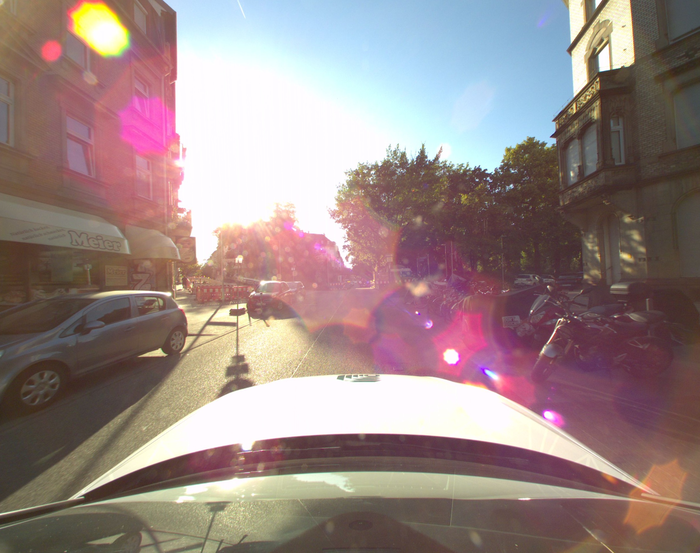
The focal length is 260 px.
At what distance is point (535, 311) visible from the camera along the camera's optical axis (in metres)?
4.40

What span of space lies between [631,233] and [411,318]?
31.1 feet

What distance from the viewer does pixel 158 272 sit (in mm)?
12375

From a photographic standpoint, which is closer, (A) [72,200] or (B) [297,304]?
(A) [72,200]

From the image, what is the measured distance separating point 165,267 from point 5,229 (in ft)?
22.3

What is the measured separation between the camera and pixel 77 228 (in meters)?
7.61

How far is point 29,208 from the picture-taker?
6722 mm

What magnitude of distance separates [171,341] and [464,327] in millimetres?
6317

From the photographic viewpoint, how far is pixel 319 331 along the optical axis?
7.45 m

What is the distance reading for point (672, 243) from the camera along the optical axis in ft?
30.6

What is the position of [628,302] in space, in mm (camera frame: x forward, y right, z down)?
(4886, 5107, 505)

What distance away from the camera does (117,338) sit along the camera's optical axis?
453 centimetres

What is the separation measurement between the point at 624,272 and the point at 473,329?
10.3 m

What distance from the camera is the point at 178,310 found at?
6.04m

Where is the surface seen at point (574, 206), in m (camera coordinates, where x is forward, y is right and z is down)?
(12.52, 10.48, -3.20)

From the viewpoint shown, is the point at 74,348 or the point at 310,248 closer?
the point at 74,348

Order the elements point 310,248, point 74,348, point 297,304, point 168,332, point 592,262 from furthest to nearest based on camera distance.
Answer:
point 310,248 > point 297,304 > point 592,262 > point 168,332 > point 74,348

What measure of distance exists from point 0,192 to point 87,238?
1.99m

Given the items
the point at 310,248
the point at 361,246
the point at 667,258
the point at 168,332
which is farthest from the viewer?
the point at 310,248

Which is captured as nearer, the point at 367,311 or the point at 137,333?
the point at 137,333

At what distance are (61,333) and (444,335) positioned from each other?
7.24 m

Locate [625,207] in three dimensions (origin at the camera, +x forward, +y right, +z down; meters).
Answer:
(10.17, 10.52, -2.59)

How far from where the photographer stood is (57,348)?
12.1 feet
